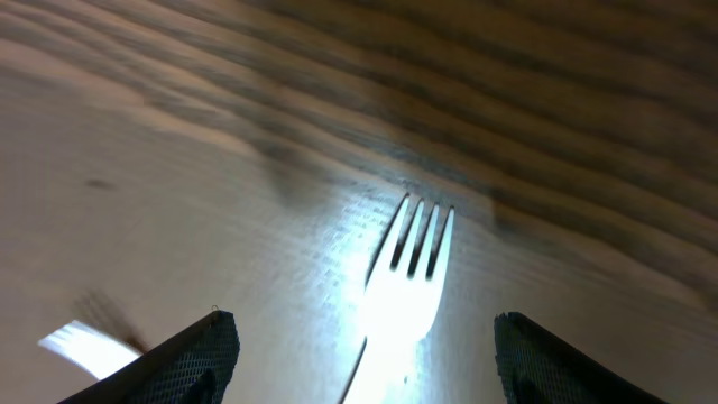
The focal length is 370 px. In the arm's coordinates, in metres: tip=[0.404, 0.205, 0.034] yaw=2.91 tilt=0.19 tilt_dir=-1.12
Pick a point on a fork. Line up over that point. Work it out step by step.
Fork: pixel (402, 293)
Spot straight below the gripper: (371, 263)
Gap right in the picture ≈ 0.011 m
Gap up in the picture ≈ -0.012 m
Picture right, in the arm's axes = (cos(yaw), sin(yaw)) = (cos(2.91), sin(2.91)) = (-0.973, 0.230)
Picture up, in the arm's axes = (-sin(yaw), cos(yaw)) = (-0.230, -0.973)
Move = gap right × picture right + gap up × picture up = 0.011 × (-0.973, 0.230) + (-0.012) × (-0.230, -0.973) = (-0.008, 0.014) m
Goal = tip + move = (0.404, 0.205) + (-0.008, 0.014) = (0.396, 0.219) m
Distance to move = √((-0.008)² + 0.014²) = 0.016 m
Already lined up (within 0.02 m)? 0.016 < 0.02, so yes
